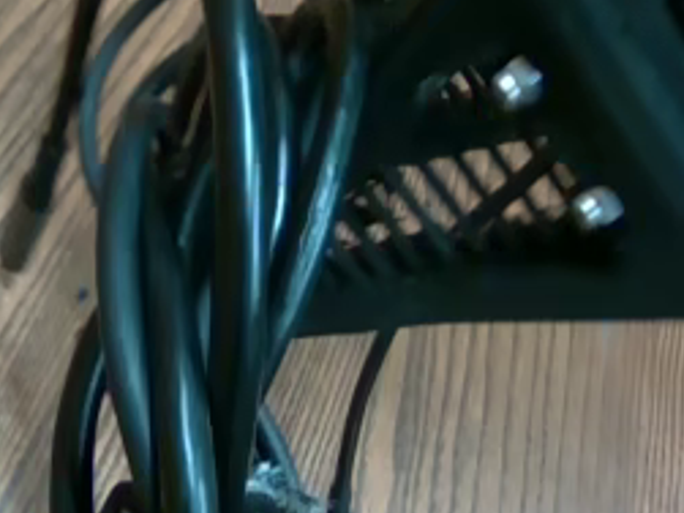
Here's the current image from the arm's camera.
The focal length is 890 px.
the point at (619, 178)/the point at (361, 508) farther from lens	the point at (361, 508)
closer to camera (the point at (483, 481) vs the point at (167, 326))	the point at (167, 326)
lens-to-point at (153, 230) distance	9.3cm
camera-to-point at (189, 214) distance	9.6cm
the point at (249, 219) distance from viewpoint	9.2cm
